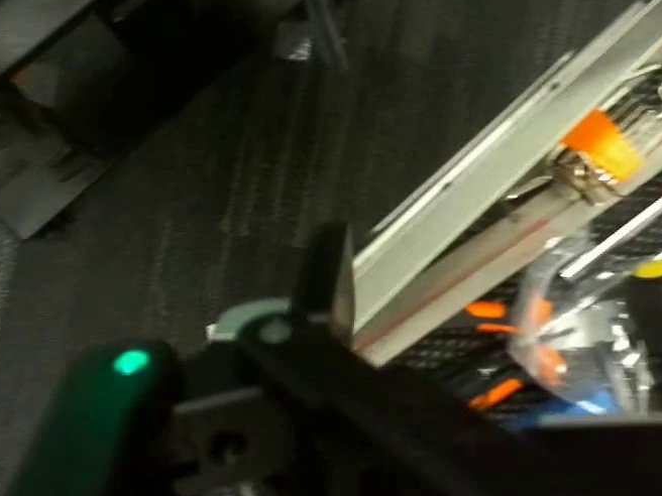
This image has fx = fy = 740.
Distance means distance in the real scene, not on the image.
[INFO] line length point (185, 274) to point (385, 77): 379 millimeters
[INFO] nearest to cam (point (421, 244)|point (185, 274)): point (421, 244)
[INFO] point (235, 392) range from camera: 103 millimeters
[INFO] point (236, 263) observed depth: 1019 millimeters
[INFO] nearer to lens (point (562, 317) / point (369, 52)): point (562, 317)
